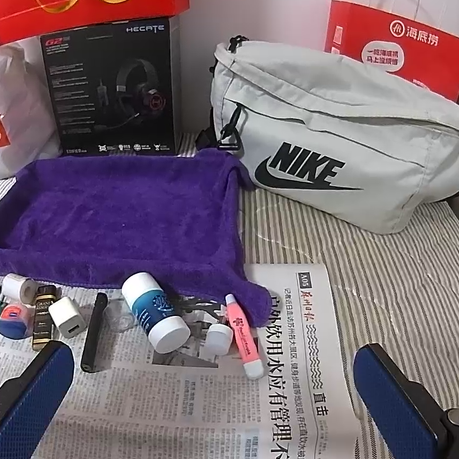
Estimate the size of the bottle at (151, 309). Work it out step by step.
Actual span ≈ 8.1 cm
Edges: (131, 276), (177, 349)
Span in pixels = √((177 - 131)² + (349 - 276)²) = 86 px
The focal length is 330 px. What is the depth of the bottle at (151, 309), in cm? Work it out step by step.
Distance from the camera = focal length · actual span / span in pixels = 330 · 8.1 / 86 = 31.1 cm
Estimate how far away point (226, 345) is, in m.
0.283
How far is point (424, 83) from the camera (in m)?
0.398
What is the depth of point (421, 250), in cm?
38.4
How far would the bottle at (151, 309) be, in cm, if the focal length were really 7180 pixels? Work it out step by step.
Distance from the camera = focal length · actual span / span in pixels = 7180 · 8.1 / 86 = 676.3 cm
